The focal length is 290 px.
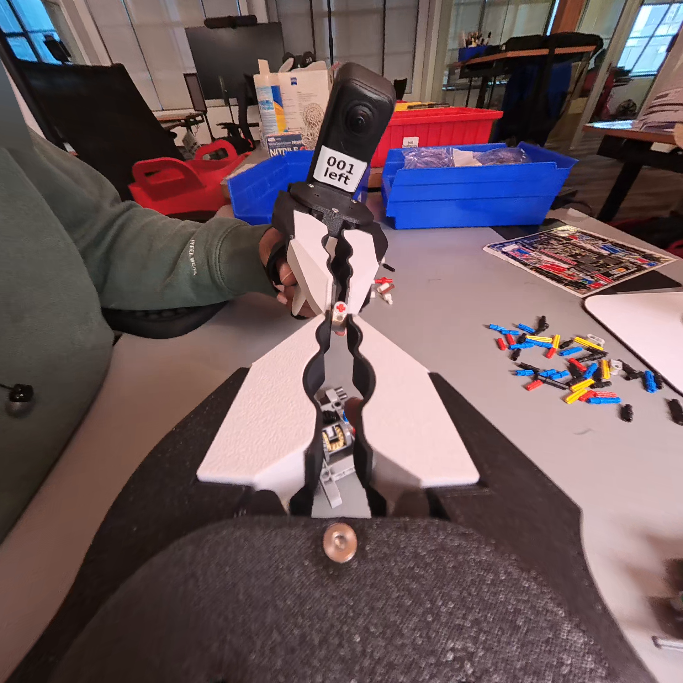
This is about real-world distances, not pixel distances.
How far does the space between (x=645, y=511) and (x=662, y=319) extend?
0.780ft

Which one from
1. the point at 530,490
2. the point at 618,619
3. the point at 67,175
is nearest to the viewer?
the point at 530,490

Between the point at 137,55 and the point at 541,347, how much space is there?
768.9 cm

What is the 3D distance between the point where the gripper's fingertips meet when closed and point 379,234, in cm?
11.5

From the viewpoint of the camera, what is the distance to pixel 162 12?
4.686 m

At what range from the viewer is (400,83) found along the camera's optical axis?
3843mm

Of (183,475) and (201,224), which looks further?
(201,224)

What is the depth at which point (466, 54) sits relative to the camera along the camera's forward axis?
2968 millimetres

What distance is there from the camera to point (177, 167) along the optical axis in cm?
78.8

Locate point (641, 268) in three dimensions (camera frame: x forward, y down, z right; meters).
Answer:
(0.396, -0.101, 0.414)

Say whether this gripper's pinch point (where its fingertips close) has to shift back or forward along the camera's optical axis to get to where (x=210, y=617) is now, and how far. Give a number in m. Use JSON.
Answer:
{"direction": "back", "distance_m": 0.111}

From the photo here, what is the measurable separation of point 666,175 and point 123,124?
15.447 ft

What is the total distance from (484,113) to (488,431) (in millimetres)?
910

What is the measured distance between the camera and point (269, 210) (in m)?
0.612

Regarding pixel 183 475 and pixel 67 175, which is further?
pixel 67 175

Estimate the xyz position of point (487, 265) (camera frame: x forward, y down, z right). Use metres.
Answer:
(0.421, -0.111, 0.215)

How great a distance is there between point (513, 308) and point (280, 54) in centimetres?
669.1

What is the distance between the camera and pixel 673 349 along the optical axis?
0.273m

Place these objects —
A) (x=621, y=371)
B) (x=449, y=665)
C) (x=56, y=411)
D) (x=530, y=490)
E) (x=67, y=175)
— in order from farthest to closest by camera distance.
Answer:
(x=67, y=175)
(x=621, y=371)
(x=56, y=411)
(x=530, y=490)
(x=449, y=665)

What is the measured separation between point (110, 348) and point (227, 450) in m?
0.328

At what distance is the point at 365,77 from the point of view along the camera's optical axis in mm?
190

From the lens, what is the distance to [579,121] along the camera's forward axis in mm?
4564

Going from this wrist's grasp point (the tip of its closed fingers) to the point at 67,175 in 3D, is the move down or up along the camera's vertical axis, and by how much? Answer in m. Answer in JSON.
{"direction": "up", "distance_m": 0.150}

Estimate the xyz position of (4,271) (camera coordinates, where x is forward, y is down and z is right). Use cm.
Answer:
(21.8, -5.3, -25.7)

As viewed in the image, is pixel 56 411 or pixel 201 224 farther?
pixel 201 224

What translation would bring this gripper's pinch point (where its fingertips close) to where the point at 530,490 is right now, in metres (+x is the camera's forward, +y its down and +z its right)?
(-0.091, 0.046, 0.041)

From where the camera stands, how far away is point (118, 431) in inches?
9.54
